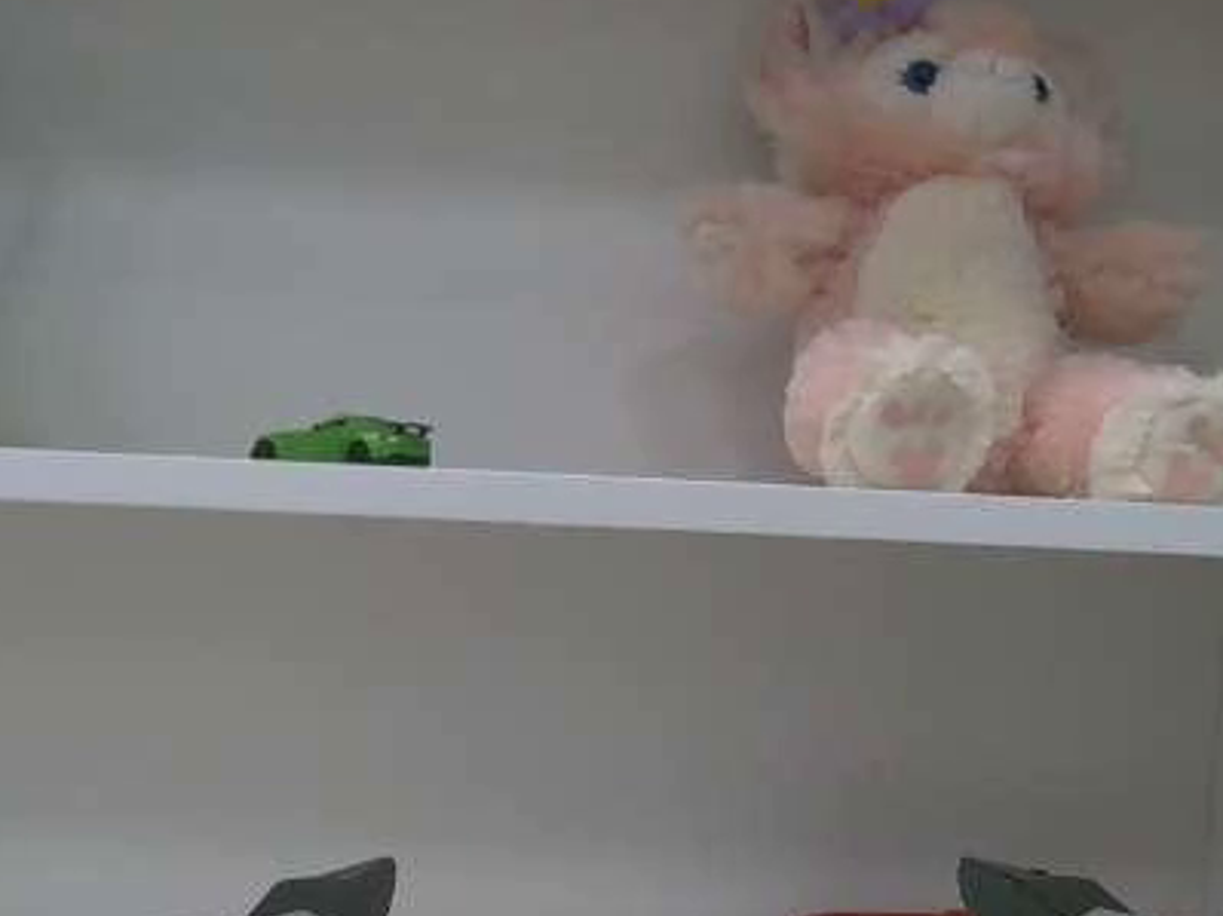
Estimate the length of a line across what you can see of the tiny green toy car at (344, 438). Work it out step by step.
Physical size ≈ 7.4 cm
Opposite edges: (262, 435), (431, 442)
Apparent size = √((431 − 262)² + (442 − 435)²) = 169 px
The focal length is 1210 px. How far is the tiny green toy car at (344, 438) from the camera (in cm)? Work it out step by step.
Distance = focal length × physical size / apparent size = 1210 × 7.4 / 169 = 53.0 cm
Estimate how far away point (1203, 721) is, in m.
0.692
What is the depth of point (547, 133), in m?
0.654
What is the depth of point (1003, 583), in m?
0.682
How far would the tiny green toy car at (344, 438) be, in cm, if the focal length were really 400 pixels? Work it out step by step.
Distance = focal length × physical size / apparent size = 400 × 7.4 / 169 = 17.5 cm
